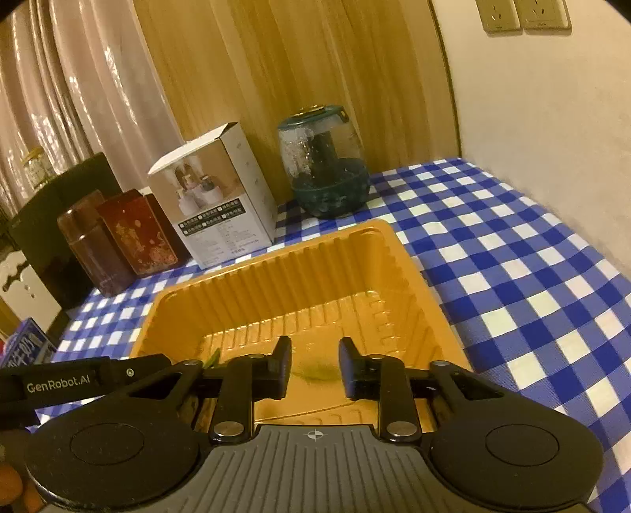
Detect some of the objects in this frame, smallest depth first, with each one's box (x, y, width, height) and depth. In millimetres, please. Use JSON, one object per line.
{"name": "yellow plastic bin", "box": [131, 220, 339, 205], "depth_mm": 302}
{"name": "white cardboard box", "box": [148, 123, 129, 145], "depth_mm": 381}
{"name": "glass jar", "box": [278, 105, 92, 113], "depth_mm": 398}
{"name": "red box", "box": [97, 189, 93, 88], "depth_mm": 431}

